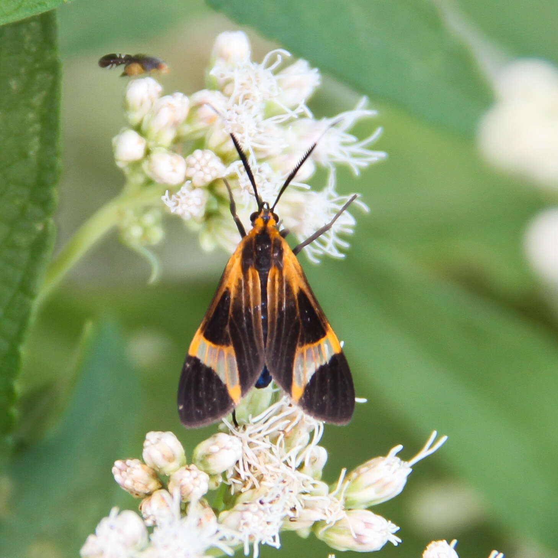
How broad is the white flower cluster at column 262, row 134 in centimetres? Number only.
1.9
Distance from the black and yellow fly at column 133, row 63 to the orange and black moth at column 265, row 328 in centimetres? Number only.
2.1
